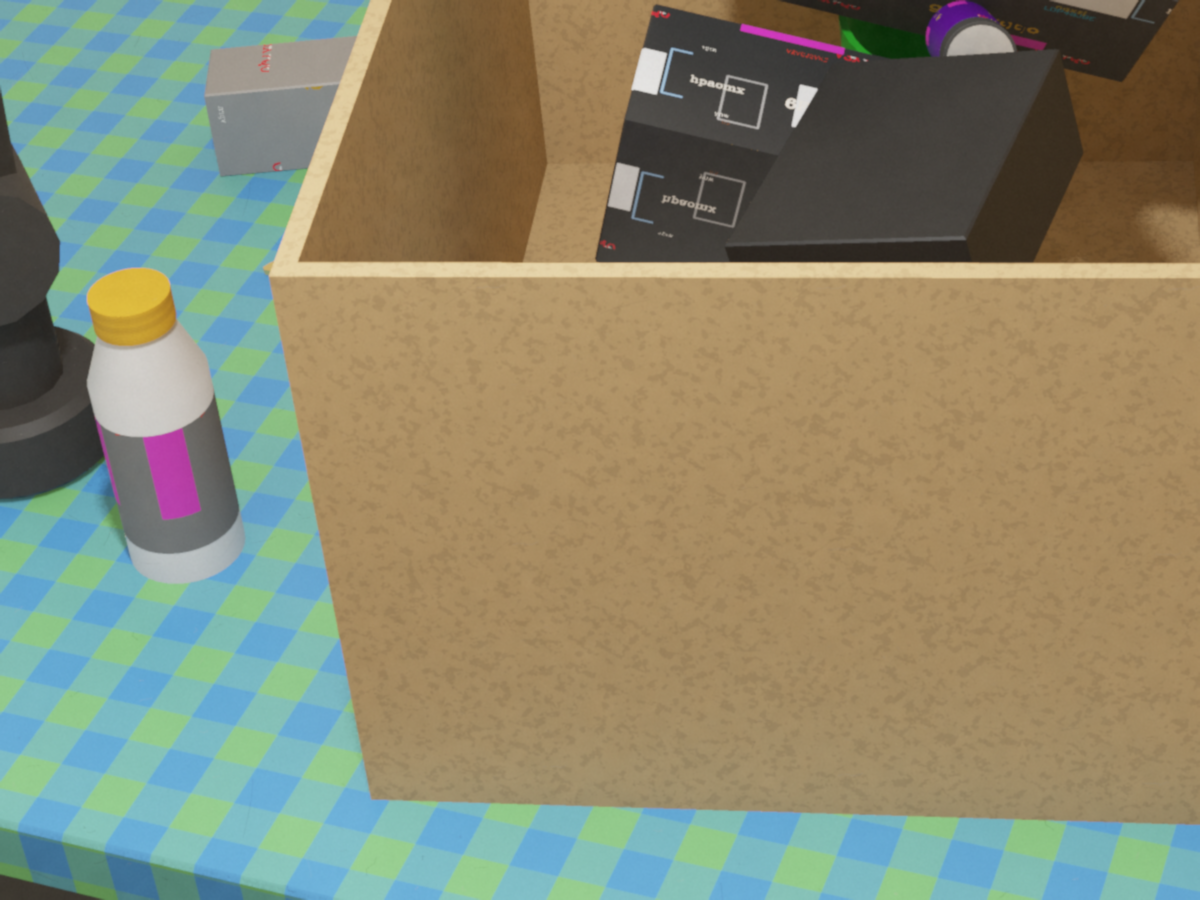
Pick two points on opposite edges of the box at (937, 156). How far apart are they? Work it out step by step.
True size ≈ 10.4 cm
Opposite edges: (778, 156), (1081, 156)
Size in pixels = 1081 − 778 = 303 px
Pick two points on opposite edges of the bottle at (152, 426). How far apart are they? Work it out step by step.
True size ≈ 4.3 cm
Opposite edges: (101, 439), (218, 410)
Size in pixels = √((218 − 101)² + (439 − 410)²) = 121 px
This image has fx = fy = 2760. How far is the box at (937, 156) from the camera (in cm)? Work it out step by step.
Distance from the camera = focal length × true size / size in pixels = 2760 × 10.4 / 303 = 94.7 cm
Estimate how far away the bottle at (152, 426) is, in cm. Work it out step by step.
Distance from the camera = focal length × true size / size in pixels = 2760 × 4.3 / 121 = 98.1 cm
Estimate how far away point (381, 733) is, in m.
0.93
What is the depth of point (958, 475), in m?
0.82
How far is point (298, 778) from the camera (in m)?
0.96
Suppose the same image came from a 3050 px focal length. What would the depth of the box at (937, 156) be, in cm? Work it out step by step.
Distance from the camera = focal length × true size / size in pixels = 3050 × 10.4 / 303 = 104.7 cm
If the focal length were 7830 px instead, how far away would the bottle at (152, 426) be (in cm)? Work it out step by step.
Distance from the camera = focal length × true size / size in pixels = 7830 × 4.3 / 121 = 278.3 cm
